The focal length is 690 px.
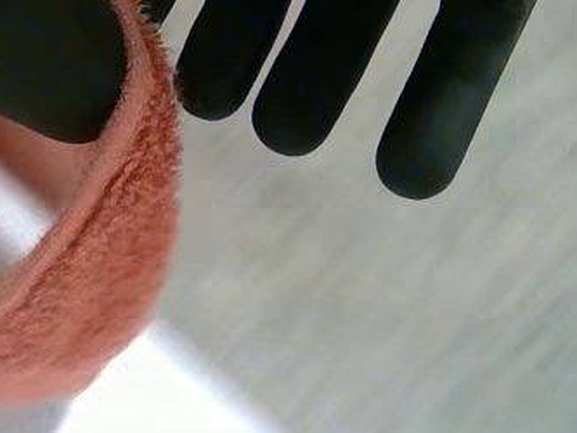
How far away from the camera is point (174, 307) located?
584 mm

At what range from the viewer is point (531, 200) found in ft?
1.841

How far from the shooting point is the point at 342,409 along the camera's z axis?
1.966ft

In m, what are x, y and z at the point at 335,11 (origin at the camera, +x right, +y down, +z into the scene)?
(0.009, -0.039, 0.129)

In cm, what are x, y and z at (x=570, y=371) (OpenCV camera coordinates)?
(22.5, 12.4, 58.7)

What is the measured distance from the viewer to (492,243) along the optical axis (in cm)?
56.9

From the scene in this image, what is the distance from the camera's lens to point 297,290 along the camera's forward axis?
580mm

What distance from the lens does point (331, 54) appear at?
130 mm

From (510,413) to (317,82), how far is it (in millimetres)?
532

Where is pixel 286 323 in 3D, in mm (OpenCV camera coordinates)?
(-3, 89, 585)

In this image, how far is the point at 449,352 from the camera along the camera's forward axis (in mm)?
587

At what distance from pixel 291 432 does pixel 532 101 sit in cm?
33.6

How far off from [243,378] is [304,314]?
0.256ft

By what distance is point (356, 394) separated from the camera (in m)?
0.596

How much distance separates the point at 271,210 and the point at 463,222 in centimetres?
15.3

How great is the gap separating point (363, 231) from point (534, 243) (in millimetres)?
134

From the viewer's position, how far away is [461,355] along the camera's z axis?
58.8cm

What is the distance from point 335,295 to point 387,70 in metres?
0.188
